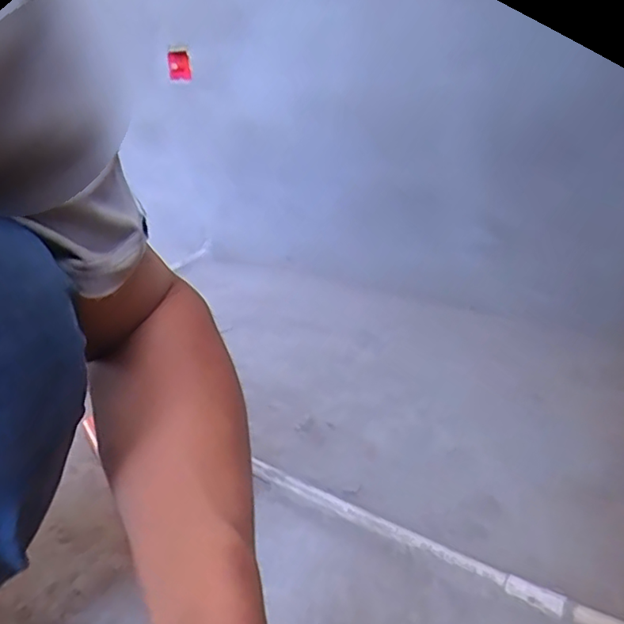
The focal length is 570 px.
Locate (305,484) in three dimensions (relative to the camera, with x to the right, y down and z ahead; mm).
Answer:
(-8, 216, 717)

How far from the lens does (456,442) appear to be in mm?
809

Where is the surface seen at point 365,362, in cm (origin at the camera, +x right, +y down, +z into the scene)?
(9.7, 9.1, 103.5)

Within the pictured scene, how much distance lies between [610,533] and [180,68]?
1.339 metres

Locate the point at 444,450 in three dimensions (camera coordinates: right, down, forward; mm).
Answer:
(184, 191, 790)

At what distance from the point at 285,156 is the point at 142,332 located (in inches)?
44.19

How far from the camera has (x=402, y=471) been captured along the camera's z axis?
2.491ft

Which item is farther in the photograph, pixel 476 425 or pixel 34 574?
pixel 476 425

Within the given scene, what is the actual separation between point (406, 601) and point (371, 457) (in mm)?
244

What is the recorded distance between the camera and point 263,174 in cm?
147.8

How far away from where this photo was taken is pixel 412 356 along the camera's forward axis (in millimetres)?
1067

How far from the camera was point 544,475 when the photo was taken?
734mm

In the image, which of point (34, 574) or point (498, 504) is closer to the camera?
point (34, 574)

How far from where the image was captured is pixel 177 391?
0.325 meters

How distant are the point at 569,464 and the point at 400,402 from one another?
0.820 ft

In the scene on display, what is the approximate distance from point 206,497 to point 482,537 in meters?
0.458

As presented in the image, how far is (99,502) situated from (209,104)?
104.7 centimetres

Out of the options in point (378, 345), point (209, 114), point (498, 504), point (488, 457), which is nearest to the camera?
point (498, 504)

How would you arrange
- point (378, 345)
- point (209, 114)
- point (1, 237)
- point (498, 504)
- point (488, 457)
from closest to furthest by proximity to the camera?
point (1, 237)
point (498, 504)
point (488, 457)
point (378, 345)
point (209, 114)

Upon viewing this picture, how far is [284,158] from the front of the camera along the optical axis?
1408 millimetres

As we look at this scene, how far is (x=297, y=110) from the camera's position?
1.312 m

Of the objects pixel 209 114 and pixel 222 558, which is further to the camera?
pixel 209 114

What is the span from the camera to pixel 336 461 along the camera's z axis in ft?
2.567
